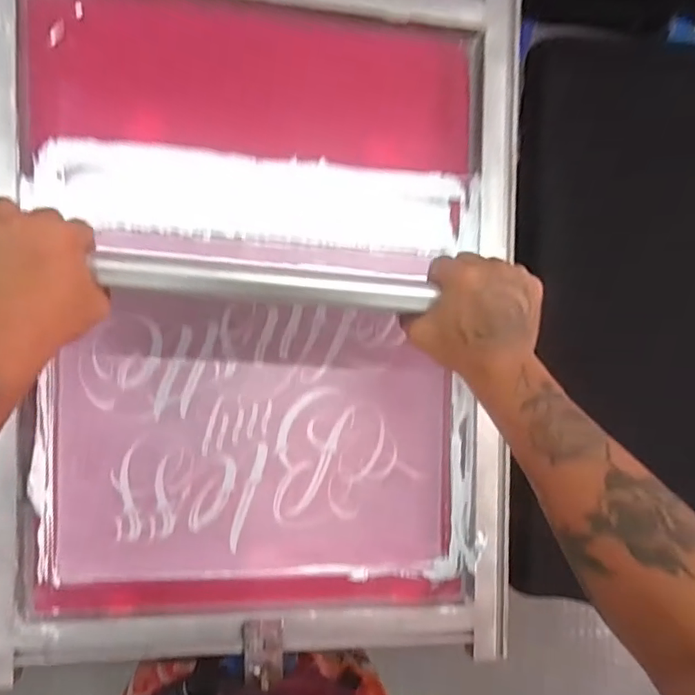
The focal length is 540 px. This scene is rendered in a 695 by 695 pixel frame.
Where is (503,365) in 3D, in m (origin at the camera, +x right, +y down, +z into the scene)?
(0.123, 0.018, 0.435)

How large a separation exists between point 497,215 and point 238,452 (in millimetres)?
369

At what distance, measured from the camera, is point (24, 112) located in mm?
545

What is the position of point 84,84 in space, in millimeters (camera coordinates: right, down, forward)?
(-261, -251, 577)

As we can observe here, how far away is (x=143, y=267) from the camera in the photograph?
54.3 cm

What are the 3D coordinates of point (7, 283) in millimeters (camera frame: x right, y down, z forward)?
(-228, -40, 365)

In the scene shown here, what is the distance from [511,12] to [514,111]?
0.100m

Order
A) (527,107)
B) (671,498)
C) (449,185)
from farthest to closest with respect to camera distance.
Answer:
(527,107) → (449,185) → (671,498)

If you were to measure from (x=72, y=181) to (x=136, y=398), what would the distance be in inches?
8.69

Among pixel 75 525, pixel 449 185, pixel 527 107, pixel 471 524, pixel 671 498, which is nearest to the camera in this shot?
pixel 671 498

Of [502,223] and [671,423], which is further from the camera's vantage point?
[671,423]

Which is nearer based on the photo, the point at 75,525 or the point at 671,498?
the point at 671,498

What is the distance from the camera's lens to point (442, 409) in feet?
1.936

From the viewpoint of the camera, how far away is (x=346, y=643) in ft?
1.691

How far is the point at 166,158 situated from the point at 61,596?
0.453m

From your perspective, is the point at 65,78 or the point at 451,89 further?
the point at 451,89

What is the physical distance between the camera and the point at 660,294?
79.4cm

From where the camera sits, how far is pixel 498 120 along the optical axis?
0.628m

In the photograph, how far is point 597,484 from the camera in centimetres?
36.2

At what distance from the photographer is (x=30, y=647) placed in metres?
0.460

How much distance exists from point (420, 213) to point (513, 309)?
8.22 inches

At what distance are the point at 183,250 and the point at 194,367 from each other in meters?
0.117

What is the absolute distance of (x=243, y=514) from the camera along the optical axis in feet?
1.762
